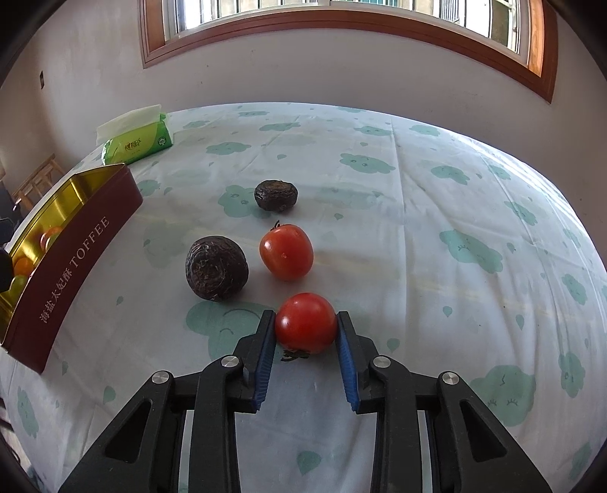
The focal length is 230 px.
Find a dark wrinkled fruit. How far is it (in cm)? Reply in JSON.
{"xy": [216, 262], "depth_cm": 12.7}
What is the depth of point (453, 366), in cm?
10.6
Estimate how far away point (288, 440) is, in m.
0.088
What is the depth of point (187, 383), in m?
0.068
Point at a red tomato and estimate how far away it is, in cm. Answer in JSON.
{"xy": [306, 321], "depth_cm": 10.3}
